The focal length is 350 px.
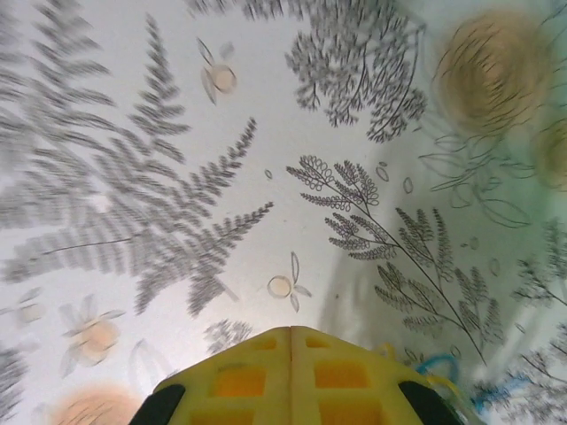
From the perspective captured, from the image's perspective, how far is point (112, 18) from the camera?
0.105 meters

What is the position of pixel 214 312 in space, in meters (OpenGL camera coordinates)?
(-0.026, -0.036, -0.125)

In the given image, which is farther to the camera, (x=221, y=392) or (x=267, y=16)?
(x=267, y=16)

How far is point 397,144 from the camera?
119 millimetres

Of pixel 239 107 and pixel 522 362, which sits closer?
pixel 239 107

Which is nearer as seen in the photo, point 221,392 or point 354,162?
point 221,392

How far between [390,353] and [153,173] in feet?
0.361

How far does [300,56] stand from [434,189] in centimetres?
6.5

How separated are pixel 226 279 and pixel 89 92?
0.076 m

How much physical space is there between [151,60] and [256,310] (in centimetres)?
9.1

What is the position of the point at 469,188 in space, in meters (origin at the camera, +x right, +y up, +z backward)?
(0.066, 0.009, -0.124)

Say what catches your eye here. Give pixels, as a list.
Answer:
- cables (440, 366)

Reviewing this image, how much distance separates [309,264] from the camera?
0.409ft

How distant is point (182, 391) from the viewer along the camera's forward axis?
0.199 ft

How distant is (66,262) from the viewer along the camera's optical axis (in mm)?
118

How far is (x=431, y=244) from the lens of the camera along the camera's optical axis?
0.415ft

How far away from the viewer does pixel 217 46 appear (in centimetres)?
10.9

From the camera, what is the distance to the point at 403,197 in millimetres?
123
